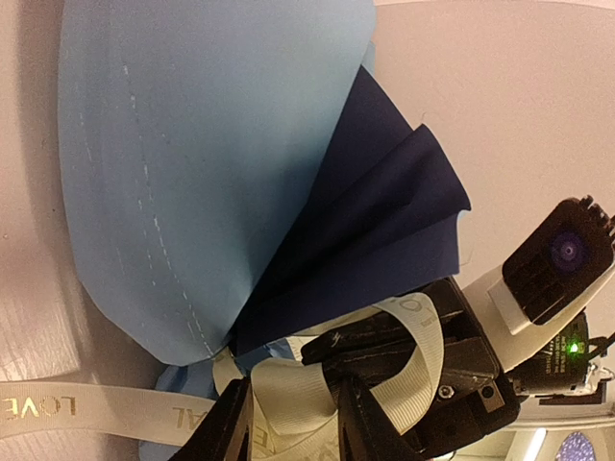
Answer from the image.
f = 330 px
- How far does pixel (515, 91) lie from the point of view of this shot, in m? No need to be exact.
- About 0.57m.
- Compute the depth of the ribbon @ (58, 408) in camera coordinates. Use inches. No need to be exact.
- The ribbon @ (58, 408) sits about 4in away.
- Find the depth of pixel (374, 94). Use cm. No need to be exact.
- About 15cm from the camera.
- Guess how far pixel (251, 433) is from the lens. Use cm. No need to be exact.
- The depth is 9cm.
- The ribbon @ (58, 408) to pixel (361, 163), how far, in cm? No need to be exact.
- About 18cm apart.
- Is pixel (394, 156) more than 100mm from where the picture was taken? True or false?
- true
